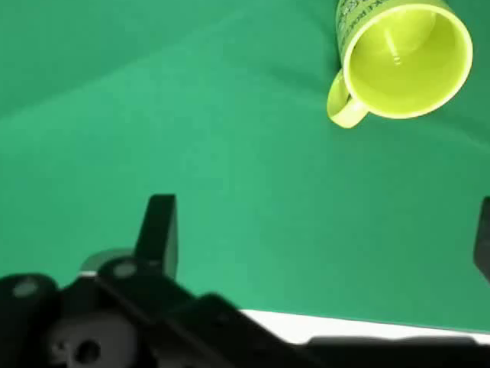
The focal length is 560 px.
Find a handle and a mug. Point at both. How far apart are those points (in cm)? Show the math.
Handle: at (346, 110), depth ≈ 43.1 cm
Mug: at (404, 37), depth ≈ 46.5 cm
Gap in the image plane ≈ 8.3 cm
Depth gap = 46.5 − 43.1 = 3.4 cm
Total distance = √(gap in the image plane² + depth gap²) = √(8.3² + 3.4²) = 9.0 cm
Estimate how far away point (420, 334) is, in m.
0.671
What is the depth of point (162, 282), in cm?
11.0
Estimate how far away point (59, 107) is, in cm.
54.1
